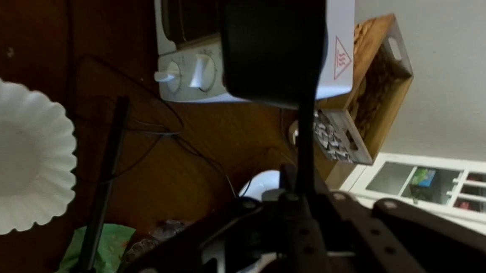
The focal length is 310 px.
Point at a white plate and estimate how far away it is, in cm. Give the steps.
Location: (21, 139)
Endpoints: (22, 85), (22, 230)
Apparent span = 230 - 85 = 145 px
Physical span ≈ 15.1 cm
Depth = focal length · physical span / apparent span = 310 · 15.1 / 145 = 32.3 cm
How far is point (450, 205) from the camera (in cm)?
190.9
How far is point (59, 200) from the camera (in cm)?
35.2
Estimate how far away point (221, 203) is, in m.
0.577
